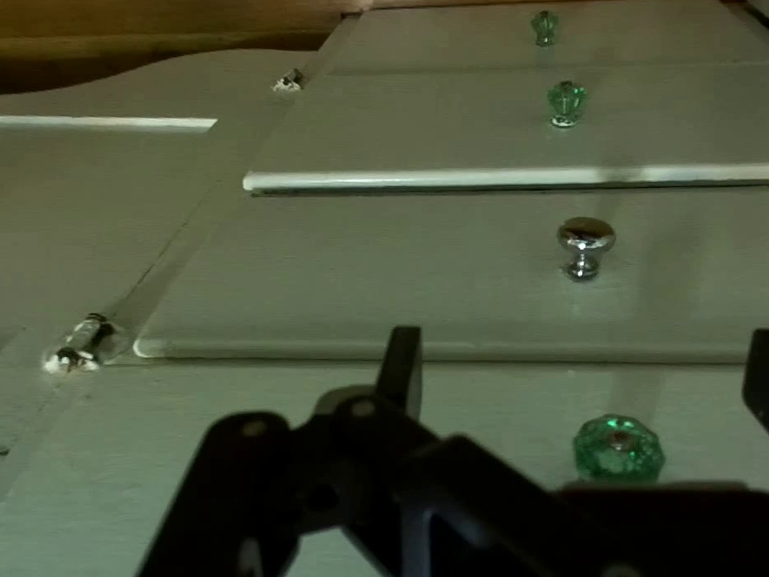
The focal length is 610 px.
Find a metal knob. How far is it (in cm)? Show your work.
Pixel: (584, 234)
Edges: (586, 217), (586, 280)
Size in pixels = 280 - 217 = 63 px
Real size ≈ 3.4 cm
Distance from the camera = focal length · real size / size in pixels = 610 · 3.4 / 63 = 32.9 cm
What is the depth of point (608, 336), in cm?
29.4
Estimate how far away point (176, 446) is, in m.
0.246
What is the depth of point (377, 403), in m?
0.116
